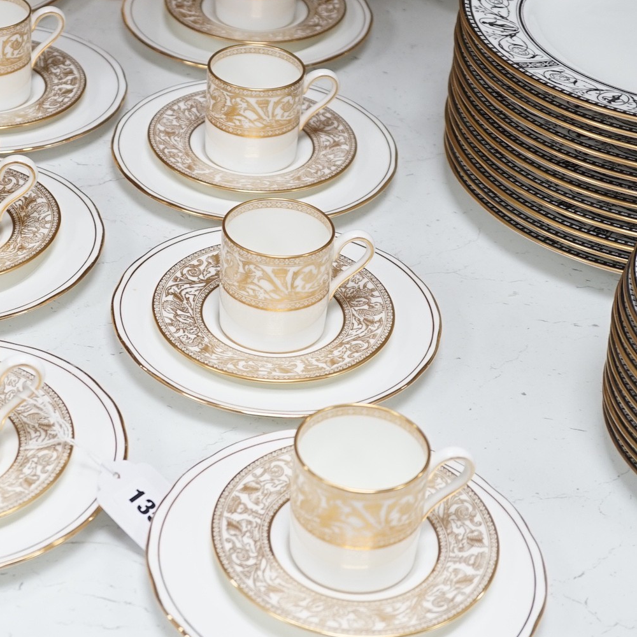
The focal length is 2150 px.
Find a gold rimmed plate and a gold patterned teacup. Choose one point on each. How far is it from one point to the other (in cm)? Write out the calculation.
Gold rimmed plate: pixel (344, 613), depth ≈ 85.8 cm
Gold patterned teacup: pixel (364, 495), depth ≈ 84.2 cm
Offset in the image plane ≈ 5.0 cm
Depth offset = 85.8 − 84.2 = 1.6 cm
Distance = √(offset in the image plane² + depth offset²) = √(5.0² + 1.6²) = 5.2 cm
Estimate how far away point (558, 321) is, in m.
1.065
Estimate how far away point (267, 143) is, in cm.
113.3
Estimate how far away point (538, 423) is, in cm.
99.7
